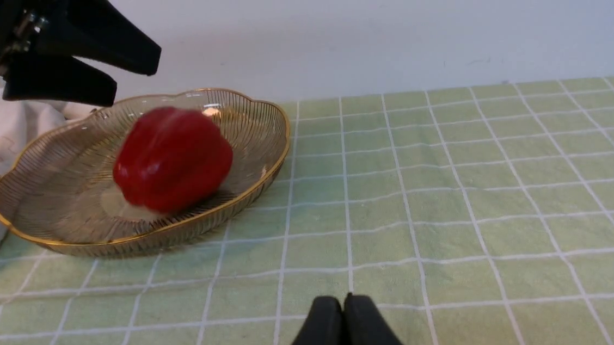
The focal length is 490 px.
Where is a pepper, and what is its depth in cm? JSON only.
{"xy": [171, 158], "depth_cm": 36.4}
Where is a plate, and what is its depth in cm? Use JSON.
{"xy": [261, 136], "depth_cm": 46.5}
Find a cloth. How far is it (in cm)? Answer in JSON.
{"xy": [458, 190], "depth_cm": 40.9}
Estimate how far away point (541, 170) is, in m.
0.423
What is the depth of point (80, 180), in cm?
46.8
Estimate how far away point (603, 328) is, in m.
0.287
